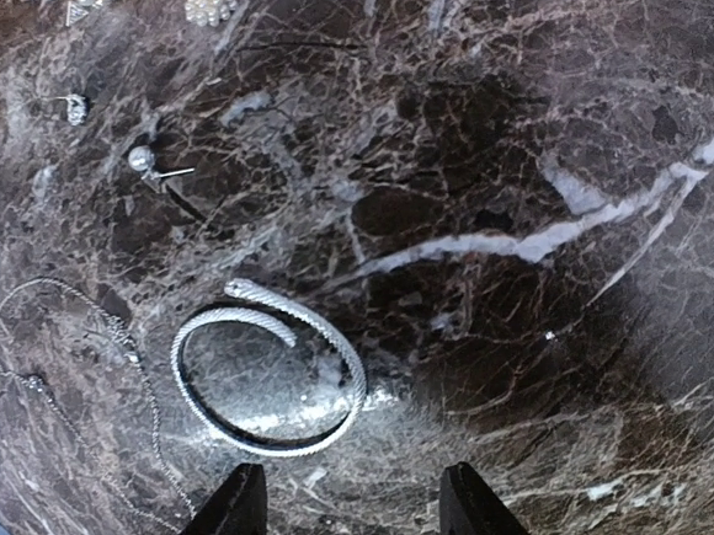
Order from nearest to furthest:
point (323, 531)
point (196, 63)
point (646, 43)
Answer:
point (646, 43) < point (196, 63) < point (323, 531)

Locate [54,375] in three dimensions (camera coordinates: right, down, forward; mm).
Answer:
(-129, 46, 144)

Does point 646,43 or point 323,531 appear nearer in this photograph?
point 646,43

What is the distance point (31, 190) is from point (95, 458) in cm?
11.9

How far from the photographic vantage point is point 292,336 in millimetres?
110

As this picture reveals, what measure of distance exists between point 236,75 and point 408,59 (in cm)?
4.4

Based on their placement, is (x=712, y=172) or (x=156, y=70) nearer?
(x=712, y=172)

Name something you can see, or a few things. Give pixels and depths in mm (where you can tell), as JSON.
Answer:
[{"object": "ball stud", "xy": [143, 159], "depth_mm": 103}, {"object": "silvery coiled hoop", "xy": [360, 373]}, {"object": "thin chain", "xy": [118, 331]}]

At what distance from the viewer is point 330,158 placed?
0.100 metres

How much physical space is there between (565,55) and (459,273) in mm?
59

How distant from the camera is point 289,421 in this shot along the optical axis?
0.121 metres

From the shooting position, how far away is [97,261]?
12.3 centimetres

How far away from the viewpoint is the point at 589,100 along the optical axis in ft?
0.275

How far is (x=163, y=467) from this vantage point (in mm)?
141

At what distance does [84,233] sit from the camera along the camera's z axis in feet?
0.400

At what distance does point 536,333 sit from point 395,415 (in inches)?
1.75

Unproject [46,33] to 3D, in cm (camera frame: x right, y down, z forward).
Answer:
(-11.3, -8.5, 10.8)

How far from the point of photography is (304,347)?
0.374 ft
